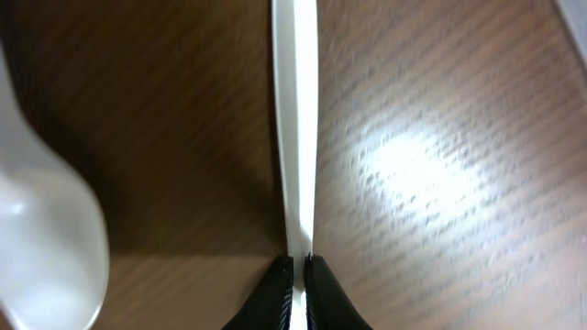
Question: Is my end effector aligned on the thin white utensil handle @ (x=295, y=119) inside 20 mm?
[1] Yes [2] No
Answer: 2

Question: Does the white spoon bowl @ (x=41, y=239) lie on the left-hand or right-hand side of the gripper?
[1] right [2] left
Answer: 2

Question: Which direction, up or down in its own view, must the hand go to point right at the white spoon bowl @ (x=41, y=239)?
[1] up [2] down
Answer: 1

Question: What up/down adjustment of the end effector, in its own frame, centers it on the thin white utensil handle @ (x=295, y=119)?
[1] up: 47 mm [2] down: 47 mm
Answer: 1

